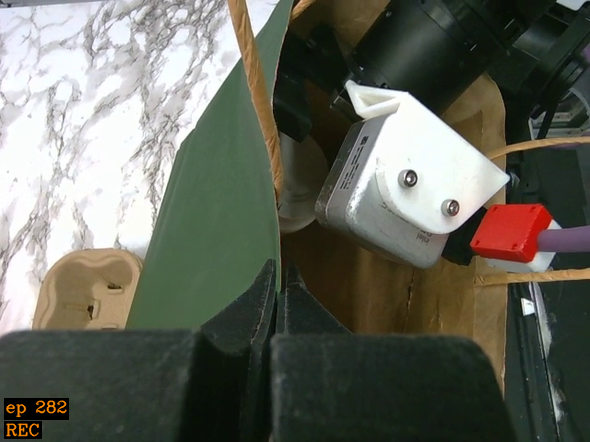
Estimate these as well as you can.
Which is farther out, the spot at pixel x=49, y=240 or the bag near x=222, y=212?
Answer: the spot at pixel x=49, y=240
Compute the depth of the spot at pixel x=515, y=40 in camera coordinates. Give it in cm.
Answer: 16.0 cm
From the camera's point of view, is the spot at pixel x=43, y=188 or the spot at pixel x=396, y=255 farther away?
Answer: the spot at pixel x=43, y=188
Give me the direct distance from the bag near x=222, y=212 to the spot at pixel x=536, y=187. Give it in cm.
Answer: 35.7 cm
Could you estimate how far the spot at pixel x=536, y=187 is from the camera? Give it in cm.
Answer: 37.9 cm
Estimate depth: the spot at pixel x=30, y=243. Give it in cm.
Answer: 43.9 cm
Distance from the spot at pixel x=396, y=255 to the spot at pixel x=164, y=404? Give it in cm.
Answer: 9.9 cm
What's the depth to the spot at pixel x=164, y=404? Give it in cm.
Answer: 3.1 cm
